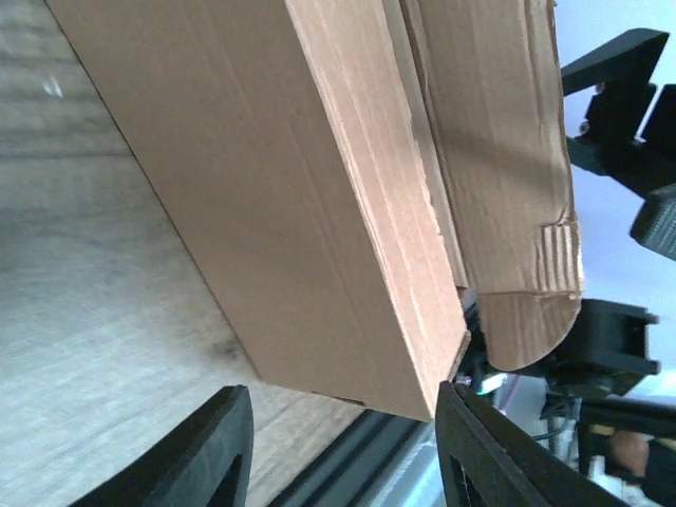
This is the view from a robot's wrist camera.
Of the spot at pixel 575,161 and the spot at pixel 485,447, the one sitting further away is the spot at pixel 575,161.
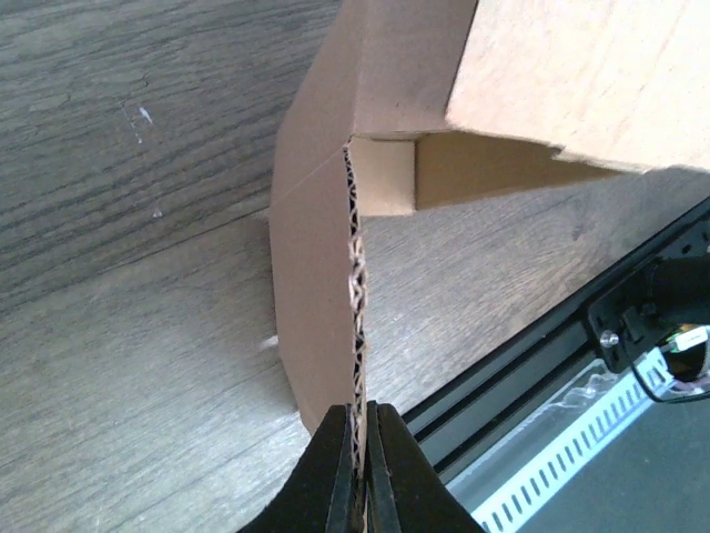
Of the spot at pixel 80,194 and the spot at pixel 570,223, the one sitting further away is the spot at pixel 570,223.
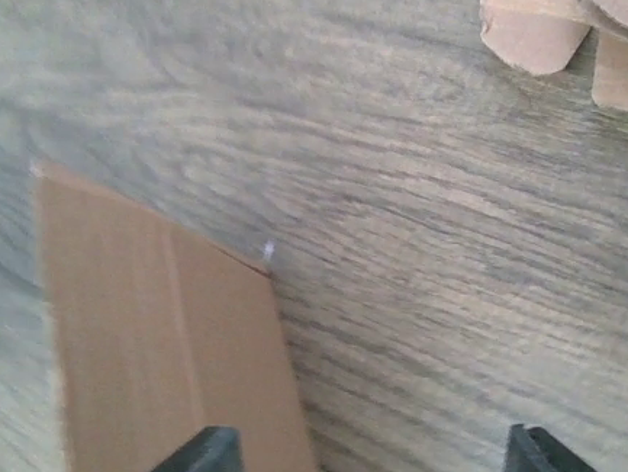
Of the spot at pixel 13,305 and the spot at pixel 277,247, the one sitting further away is the spot at pixel 13,305.
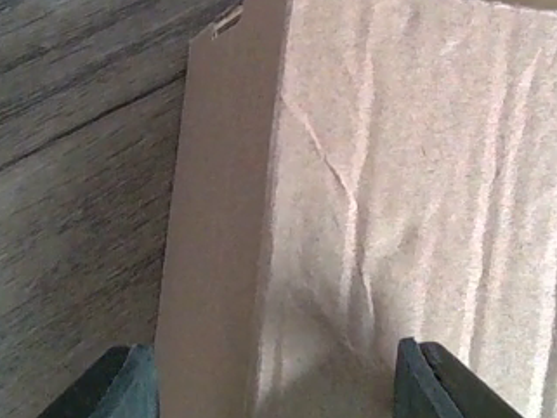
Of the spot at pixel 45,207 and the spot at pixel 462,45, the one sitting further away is the spot at pixel 45,207.
